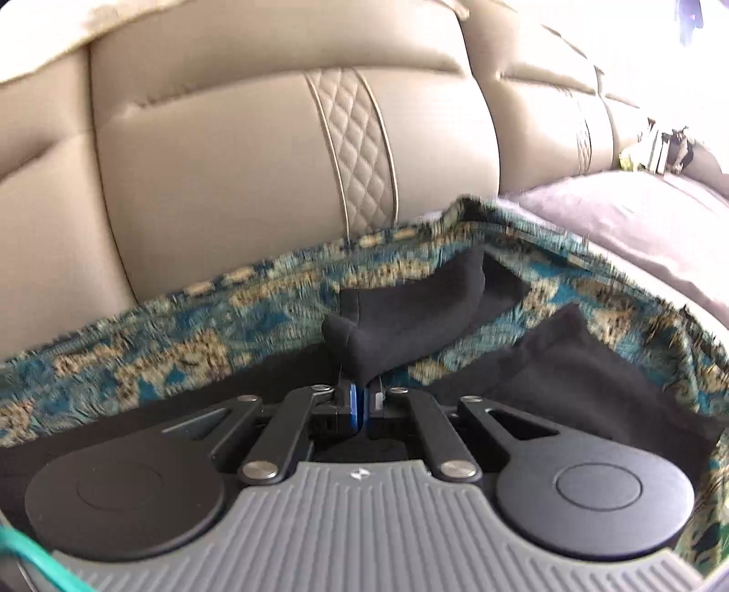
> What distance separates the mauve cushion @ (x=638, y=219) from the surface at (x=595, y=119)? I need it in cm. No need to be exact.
~47 cm
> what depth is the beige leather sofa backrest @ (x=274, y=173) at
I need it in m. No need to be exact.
~0.39 m
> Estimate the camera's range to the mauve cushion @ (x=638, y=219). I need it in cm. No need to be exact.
~49 cm
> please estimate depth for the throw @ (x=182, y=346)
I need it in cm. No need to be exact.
~28 cm
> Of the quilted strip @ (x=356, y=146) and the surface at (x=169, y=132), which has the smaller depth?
The surface at (x=169, y=132)
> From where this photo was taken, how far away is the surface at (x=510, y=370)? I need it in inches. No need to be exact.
~9 in
